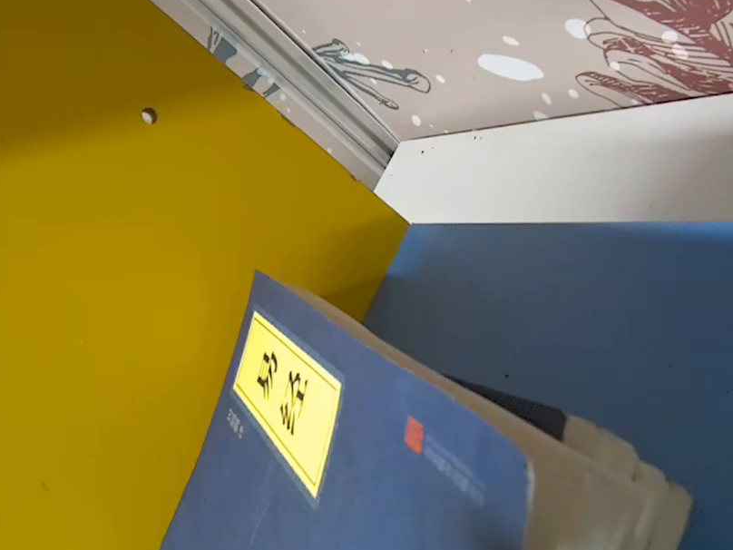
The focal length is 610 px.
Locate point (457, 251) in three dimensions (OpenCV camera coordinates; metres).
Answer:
(0.042, -0.009, 0.272)

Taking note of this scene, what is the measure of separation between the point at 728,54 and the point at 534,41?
0.149m

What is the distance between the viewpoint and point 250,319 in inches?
10.34

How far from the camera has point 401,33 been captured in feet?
1.929

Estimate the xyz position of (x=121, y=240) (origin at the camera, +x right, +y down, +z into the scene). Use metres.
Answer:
(-0.095, -0.012, 0.249)

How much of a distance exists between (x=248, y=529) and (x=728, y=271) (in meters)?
0.169

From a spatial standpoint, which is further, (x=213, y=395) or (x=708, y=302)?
(x=213, y=395)

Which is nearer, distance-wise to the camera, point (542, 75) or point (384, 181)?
point (542, 75)

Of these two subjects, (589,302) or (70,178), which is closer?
(589,302)

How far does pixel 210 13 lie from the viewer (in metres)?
0.691

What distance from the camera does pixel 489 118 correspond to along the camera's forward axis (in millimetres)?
616

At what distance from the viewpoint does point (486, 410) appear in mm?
130

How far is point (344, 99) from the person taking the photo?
0.753m

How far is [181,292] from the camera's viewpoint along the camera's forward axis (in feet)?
0.857

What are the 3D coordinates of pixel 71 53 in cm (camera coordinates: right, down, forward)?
(-10.8, -7.6, 23.8)

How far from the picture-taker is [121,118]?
0.248 m

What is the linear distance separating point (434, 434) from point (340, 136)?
2.171 ft

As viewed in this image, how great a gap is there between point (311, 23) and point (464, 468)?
2.020 ft

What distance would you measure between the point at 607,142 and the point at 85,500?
0.403 meters

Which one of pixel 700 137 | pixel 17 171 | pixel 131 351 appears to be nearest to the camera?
pixel 17 171

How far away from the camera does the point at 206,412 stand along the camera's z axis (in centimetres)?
26.9

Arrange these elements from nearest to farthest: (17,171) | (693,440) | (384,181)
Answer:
(693,440), (17,171), (384,181)

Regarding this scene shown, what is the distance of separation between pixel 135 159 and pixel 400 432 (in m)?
0.161
